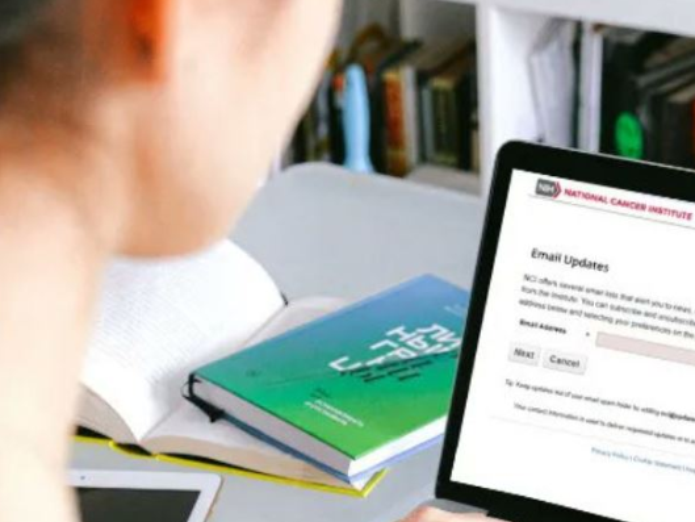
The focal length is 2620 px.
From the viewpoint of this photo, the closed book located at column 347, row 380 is 182 cm away.
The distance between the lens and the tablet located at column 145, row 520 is 172 cm.
